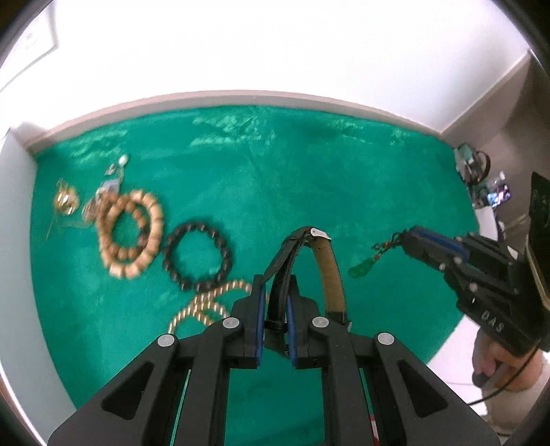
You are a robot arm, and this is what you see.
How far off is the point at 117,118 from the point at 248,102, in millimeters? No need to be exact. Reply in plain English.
The estimated distance from the point at 117,118 to the point at 248,102 is 183 mm.

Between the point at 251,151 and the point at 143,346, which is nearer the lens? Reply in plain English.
Checking the point at 143,346 against the point at 251,151, the one with less depth is the point at 143,346.

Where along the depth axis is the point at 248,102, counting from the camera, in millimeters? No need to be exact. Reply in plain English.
The point at 248,102 lies at roughly 258 mm from the camera.

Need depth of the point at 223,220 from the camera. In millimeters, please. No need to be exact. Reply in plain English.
The camera is separated from the point at 223,220 by 228 mm.

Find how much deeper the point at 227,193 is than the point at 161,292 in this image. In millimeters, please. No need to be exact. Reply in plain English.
The difference in camera distance, the point at 227,193 minus the point at 161,292, is 56 mm.

